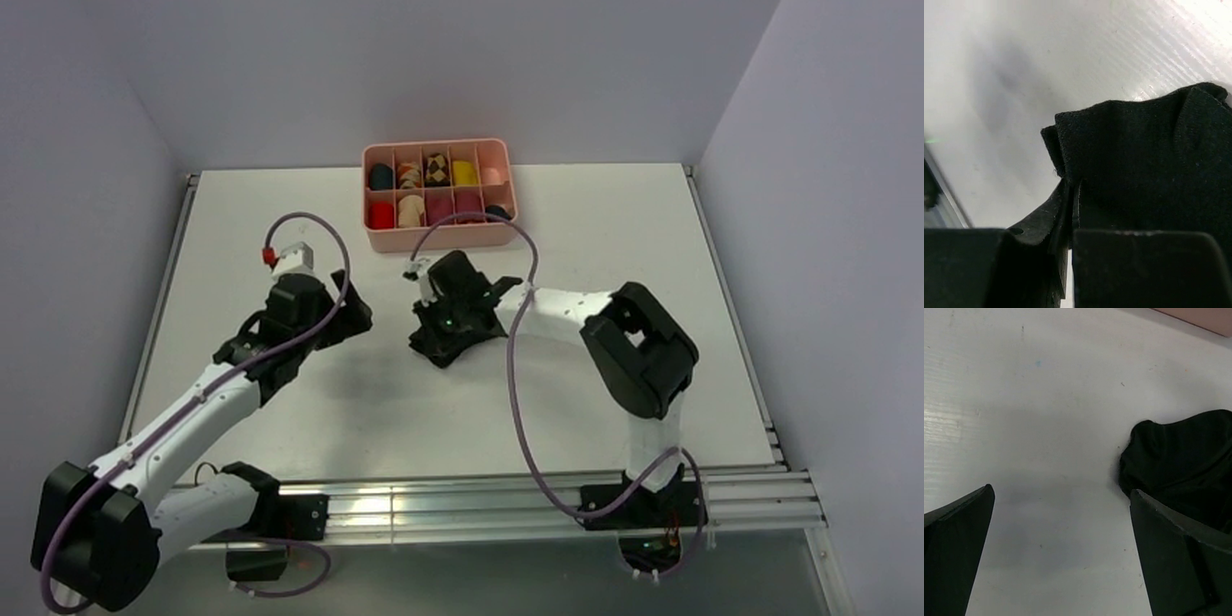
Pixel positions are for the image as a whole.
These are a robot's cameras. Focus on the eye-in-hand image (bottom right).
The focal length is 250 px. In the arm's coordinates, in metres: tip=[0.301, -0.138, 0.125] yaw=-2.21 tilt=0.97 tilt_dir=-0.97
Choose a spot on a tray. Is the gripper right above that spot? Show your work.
Tray: pixel (1213, 317)
Where the gripper would land: (1017, 482)
Error right in the picture ≈ 0.238 m
Error up in the picture ≈ 0.208 m
Picture right, in the arm's axes = (cos(yaw), sin(yaw)) = (cos(-2.21), sin(-2.21)) = (-0.597, -0.803)
Picture up, in the arm's axes = (-sin(yaw), cos(yaw)) = (0.803, -0.597)
Move = error right * picture right + error up * picture up = 0.238 * (-0.597, -0.803) + 0.208 * (0.803, -0.597) = (0.025, -0.315) m
New position = tip + move = (0.301, -0.138) + (0.025, -0.315) = (0.326, -0.453) m
Distance to move = sqrt(0.025^2 + (-0.315)^2) = 0.316 m
Lined up (within 0.02 m)? 0.316 >= 0.02, so no
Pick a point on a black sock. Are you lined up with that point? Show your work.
Black sock: pixel (1175, 459)
Where the gripper would land: (1017, 482)
Error right in the picture ≈ 0.203 m
Error up in the picture ≈ 0.027 m
Picture right, in the arm's axes = (cos(yaw), sin(yaw)) = (cos(-2.21), sin(-2.21)) = (-0.597, -0.803)
Picture up, in the arm's axes = (-sin(yaw), cos(yaw)) = (0.803, -0.597)
Move = error right * picture right + error up * picture up = 0.203 * (-0.597, -0.803) + 0.027 * (0.803, -0.597) = (-0.100, -0.179) m
New position = tip + move = (0.301, -0.138) + (-0.100, -0.179) = (0.201, -0.317) m
Distance to move = sqrt((-0.100)^2 + (-0.179)^2) = 0.205 m
Lined up (within 0.02 m)? 0.205 >= 0.02, so no
